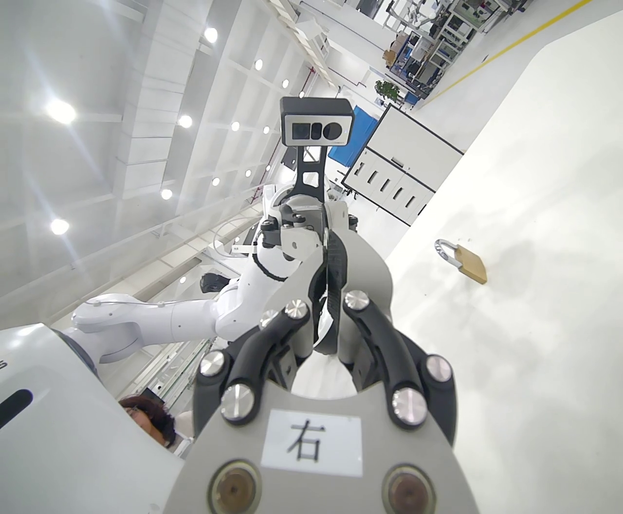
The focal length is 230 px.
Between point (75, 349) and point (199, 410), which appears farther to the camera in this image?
point (75, 349)

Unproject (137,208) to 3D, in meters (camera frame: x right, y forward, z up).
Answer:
(-3.370, 4.148, 0.691)

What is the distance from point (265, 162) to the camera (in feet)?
22.65

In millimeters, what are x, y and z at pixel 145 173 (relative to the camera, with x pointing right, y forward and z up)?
(-2994, 3875, 1248)

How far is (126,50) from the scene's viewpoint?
2636 millimetres

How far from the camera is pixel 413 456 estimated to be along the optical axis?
4.9cm

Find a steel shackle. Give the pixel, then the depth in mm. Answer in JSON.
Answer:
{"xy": [452, 262], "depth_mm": 258}

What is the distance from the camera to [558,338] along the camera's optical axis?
0.519ft

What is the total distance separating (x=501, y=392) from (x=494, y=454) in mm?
46

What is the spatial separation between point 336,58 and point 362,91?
111.7cm

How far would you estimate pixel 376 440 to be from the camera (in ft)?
0.17

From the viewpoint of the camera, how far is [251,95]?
5.11 m

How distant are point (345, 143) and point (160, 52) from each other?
430.1cm

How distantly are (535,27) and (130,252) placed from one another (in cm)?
706.9

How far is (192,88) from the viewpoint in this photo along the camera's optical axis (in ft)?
12.34

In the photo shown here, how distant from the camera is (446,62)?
5.04 meters

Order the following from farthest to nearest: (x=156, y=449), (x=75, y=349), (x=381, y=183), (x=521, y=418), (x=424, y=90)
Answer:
(x=424, y=90) > (x=381, y=183) > (x=75, y=349) > (x=156, y=449) > (x=521, y=418)

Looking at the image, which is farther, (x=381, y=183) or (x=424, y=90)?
(x=424, y=90)
